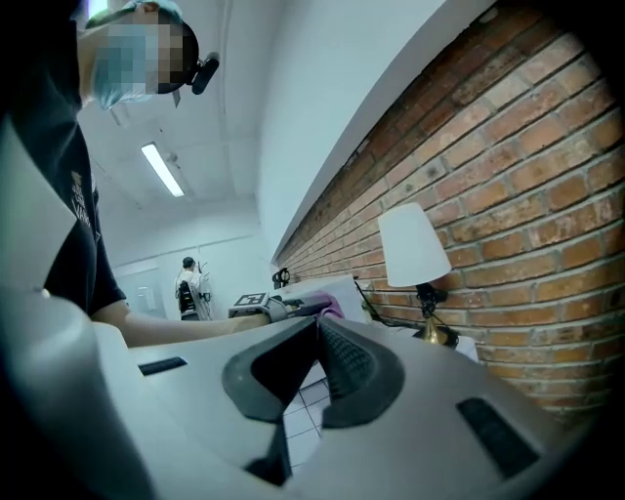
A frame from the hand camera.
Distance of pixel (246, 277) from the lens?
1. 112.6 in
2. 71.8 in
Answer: 1.
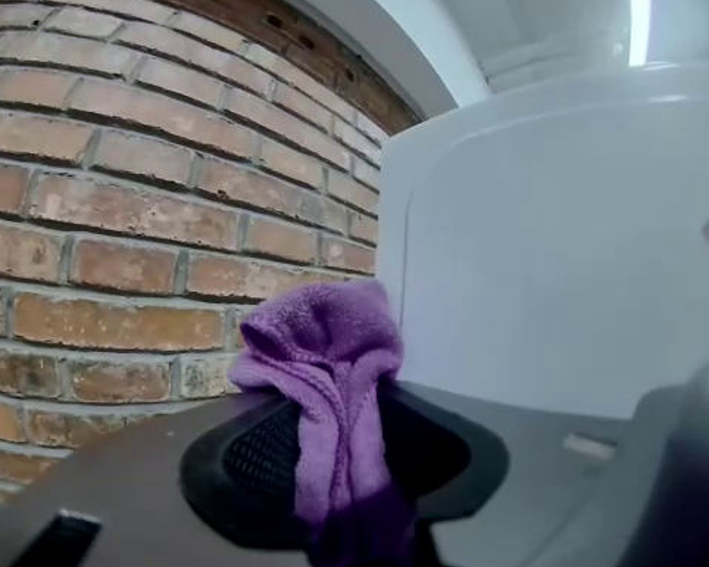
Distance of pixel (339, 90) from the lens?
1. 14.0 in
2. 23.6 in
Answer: 1.
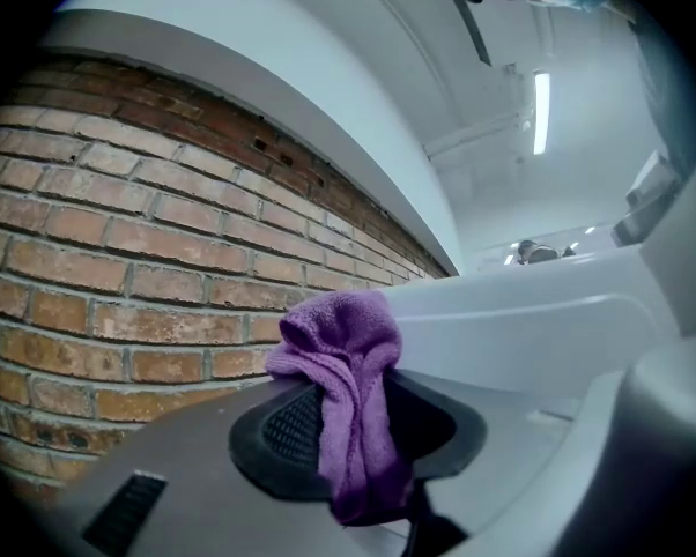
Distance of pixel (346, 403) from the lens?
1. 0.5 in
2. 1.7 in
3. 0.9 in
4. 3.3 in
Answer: 4.
